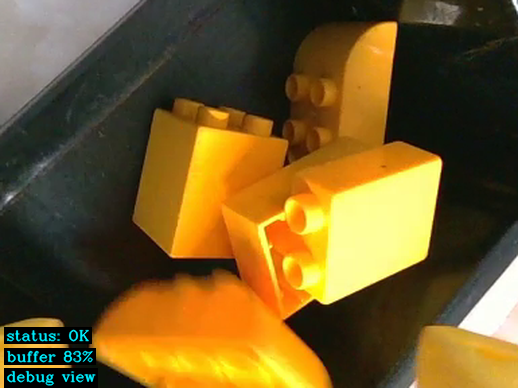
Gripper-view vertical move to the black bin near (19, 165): up
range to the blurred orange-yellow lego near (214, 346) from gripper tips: 4.3 centimetres
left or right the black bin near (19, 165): left
